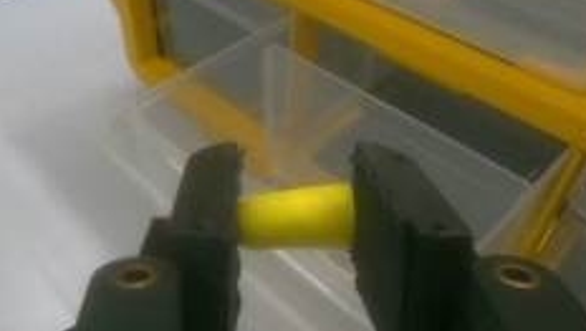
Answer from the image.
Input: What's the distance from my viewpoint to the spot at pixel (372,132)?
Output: 8.2 in
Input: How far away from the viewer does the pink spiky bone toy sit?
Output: No pink spiky bone toy in this image
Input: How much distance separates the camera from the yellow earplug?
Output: 3.5 in
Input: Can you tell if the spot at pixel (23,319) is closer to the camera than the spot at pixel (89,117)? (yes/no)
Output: Yes
